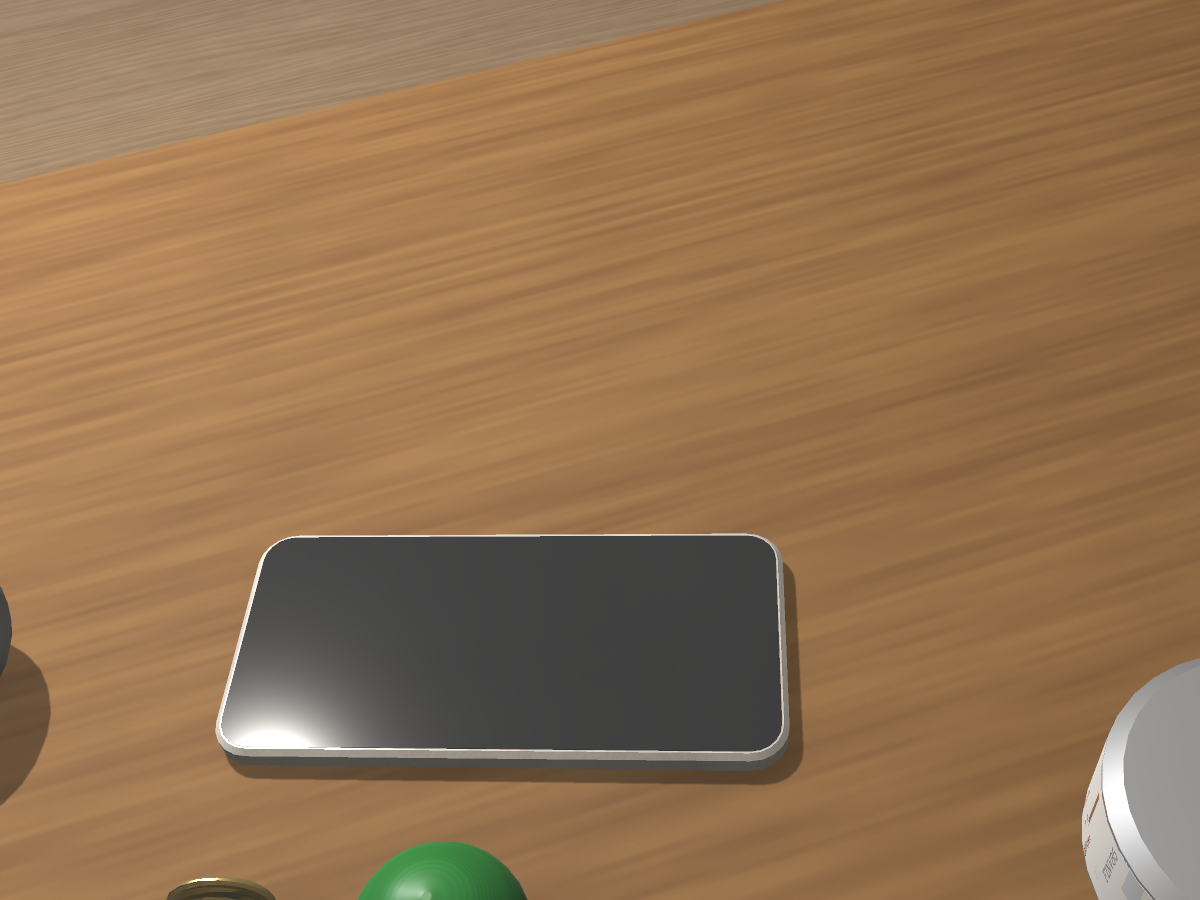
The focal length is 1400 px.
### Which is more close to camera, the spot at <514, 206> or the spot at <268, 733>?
the spot at <268, 733>

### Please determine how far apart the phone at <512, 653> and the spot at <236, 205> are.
around 25.3cm

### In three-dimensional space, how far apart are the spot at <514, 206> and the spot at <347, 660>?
around 21.5cm

